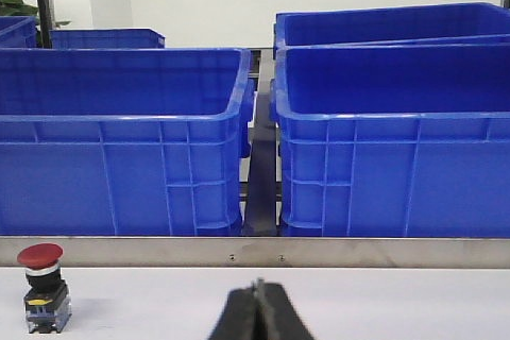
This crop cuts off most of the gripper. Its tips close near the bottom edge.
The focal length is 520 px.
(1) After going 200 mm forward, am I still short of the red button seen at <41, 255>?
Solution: Yes
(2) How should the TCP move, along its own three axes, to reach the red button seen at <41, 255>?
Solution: Move 18.9 cm to the left, 15.5 cm down and 31.7 cm forward.
